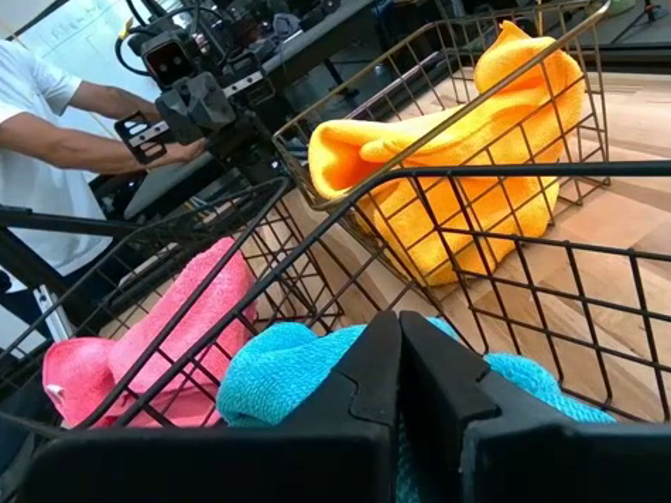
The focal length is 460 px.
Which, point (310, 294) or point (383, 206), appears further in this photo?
point (310, 294)

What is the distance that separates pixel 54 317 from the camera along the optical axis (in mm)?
724

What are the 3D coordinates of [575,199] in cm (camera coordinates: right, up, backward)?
(18.3, 3.9, -33.9)

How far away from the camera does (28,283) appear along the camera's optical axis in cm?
70.9

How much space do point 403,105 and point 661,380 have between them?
636 mm

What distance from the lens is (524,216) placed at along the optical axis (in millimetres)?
317

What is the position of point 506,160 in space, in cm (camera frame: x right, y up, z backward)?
(11.7, 6.2, -30.7)

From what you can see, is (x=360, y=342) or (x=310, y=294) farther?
(x=310, y=294)

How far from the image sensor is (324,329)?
1.316 ft

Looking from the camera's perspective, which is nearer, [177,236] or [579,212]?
[579,212]

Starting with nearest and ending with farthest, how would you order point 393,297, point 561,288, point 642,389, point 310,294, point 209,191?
point 642,389 → point 561,288 → point 393,297 → point 310,294 → point 209,191

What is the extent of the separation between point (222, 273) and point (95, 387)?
0.179 m

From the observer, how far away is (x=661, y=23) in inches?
93.81

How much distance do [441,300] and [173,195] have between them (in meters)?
0.938

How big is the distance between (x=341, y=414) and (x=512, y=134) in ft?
0.947

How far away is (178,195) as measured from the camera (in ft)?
3.738

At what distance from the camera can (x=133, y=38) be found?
1.865 ft

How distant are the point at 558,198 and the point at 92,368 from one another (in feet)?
1.460

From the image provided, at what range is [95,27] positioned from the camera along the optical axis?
326.3cm

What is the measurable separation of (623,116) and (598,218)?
0.441 ft

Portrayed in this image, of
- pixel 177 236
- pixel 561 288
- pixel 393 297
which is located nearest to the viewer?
pixel 561 288

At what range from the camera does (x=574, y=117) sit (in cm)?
30.8

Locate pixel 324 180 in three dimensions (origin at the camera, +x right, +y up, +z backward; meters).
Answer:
(-0.008, 0.054, -0.347)
